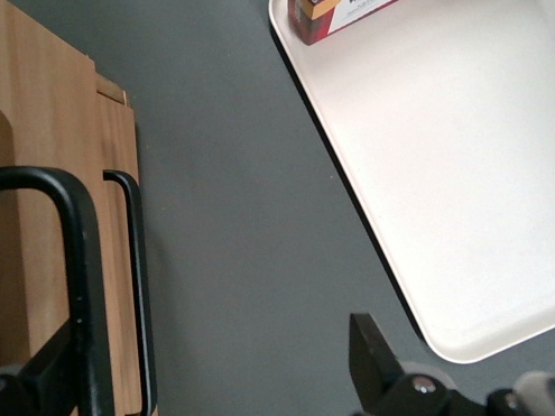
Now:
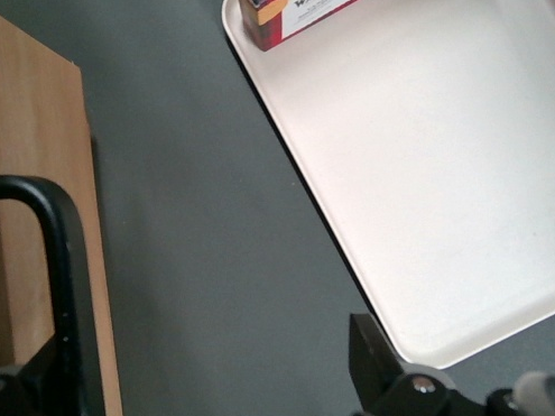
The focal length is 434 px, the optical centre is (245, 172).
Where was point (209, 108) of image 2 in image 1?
[251, 99]
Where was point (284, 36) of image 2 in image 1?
[330, 31]
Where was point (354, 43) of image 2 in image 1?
[398, 40]
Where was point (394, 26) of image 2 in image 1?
[437, 25]
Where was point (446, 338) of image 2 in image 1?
[476, 333]
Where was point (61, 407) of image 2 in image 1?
on the gripper
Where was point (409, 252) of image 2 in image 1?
[443, 248]
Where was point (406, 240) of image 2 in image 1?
[440, 236]
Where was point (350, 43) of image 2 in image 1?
[393, 40]
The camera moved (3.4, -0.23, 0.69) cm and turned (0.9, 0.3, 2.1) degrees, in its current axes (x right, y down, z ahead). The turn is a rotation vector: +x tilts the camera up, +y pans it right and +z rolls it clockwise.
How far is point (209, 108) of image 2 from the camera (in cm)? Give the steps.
Same point in image 1: (251, 99)
Lens distortion: small
Without the rotation = (251, 99) rotated by (-0.9, -0.3, -2.1) degrees = (246, 106)
Disparity in x = 246 − 209 = 37 px
Pixels from centre = 246 − 245 = 1 px
Depth = (focal length × move right − pixels from centre × move ahead) ÷ disparity = (434 × 3.4 − 1 × 0.69) ÷ 37 = (1475.6 − 0.69) ÷ 37 = 1474.91 ÷ 37 = 39.9 cm
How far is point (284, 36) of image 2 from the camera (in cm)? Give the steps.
Same point in image 1: (330, 31)
Lens distortion: small
Without the rotation = (330, 31) rotated by (-0.9, -0.3, -2.1) degrees = (322, 36)
Disparity in x = 322 − 284 = 38 px
Pixels from centre = 322 − 245 = 77 px
Depth = (focal length × move right − pixels from centre × move ahead) ÷ disparity = (434 × 3.4 − 77 × 0.69) ÷ 38 = (1475.6 − 53.13) ÷ 38 = 1422.47 ÷ 38 = 37.4 cm
